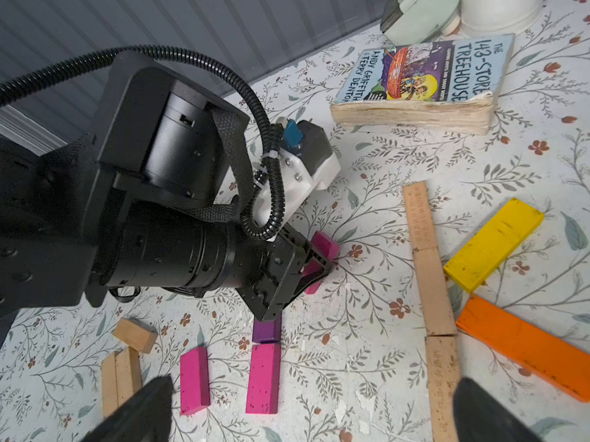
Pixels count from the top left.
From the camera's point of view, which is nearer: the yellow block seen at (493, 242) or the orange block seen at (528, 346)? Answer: The orange block is the nearer one.
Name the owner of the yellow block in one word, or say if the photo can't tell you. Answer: Unknown
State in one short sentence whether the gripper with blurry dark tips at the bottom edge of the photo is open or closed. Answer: The gripper is open, with its two tips spread well apart.
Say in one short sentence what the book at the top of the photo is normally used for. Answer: It is normally used for reading.
